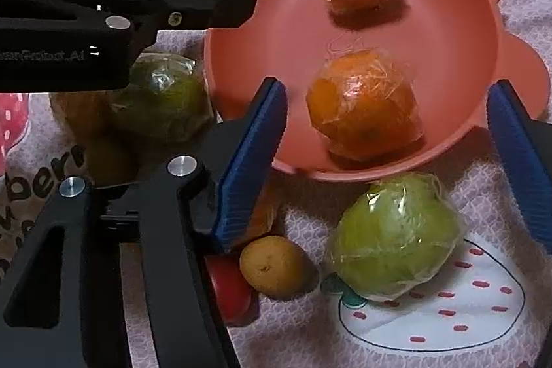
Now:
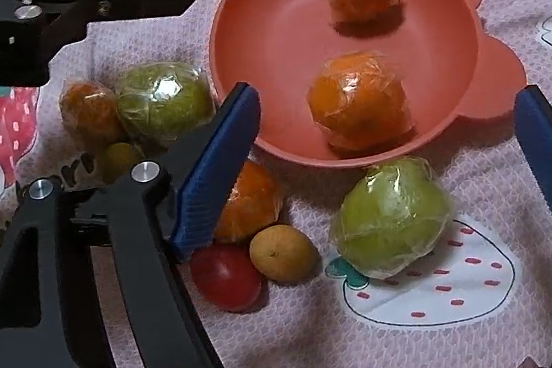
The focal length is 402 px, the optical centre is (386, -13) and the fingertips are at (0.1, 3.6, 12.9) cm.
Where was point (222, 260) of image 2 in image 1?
[210, 270]
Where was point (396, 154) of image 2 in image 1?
[402, 169]
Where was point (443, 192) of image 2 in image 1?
[452, 213]
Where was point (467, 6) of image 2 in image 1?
[487, 0]
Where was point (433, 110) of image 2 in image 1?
[446, 118]
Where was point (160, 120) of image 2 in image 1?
[148, 116]
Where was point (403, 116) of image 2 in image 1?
[411, 124]
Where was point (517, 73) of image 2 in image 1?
[540, 77]
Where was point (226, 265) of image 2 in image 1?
[215, 276]
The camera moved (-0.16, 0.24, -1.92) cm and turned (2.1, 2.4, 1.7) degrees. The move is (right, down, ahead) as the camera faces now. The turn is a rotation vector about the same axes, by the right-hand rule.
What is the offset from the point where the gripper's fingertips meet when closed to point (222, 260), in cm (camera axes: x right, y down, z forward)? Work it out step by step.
Match in image 1: (210, 270)
Lens distortion: too large to triangulate
Depth by eye ≈ 12.5 cm
Right of the camera ≈ -6.6 cm
Down from the camera ≈ 11.1 cm
Offset = (right, down, depth) − fingertips = (-6.6, 11.1, 12.5) − (0.1, 3.6, 12.9) = (-6.7, 7.5, -0.4) cm
If I closed now, would that point be between the fingertips? no
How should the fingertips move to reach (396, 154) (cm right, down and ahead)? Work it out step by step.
Match in image 1: (402, 169)
Lens distortion: noticeable, but triangulation still works here
Without the rotation = (402, 169) rotated by (-2.1, -2.4, -1.7) degrees = (391, 187)
Disparity in y = 187 − 154 = 33 px
Pixels from centre = 187 − (-13) = 200 px
Depth = (focal length × move down − pixels from centre × move ahead) ÷ disparity = (402 × 0.24 − 200 × (-1.92)) ÷ 33 = (96.48 − (-384)) ÷ 33 = 480.48 ÷ 33 = 14.6 cm
Right of the camera ≈ 0.4 cm
Down from the camera ≈ 6.4 cm
Offset = (right, down, depth) − fingertips = (0.4, 6.4, 14.6) − (0.1, 3.6, 12.9) = (0.3, 2.8, 1.7) cm
If I closed now, would that point be between the fingertips? no
